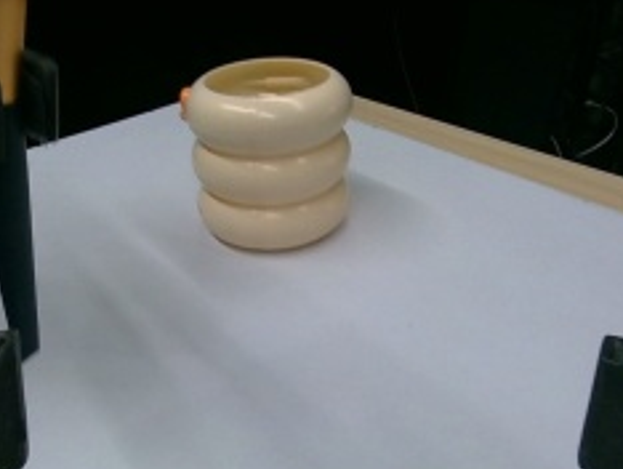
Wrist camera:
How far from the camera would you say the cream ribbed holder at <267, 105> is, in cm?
around 32 centimeters
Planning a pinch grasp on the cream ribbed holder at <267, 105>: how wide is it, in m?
around 0.10 meters
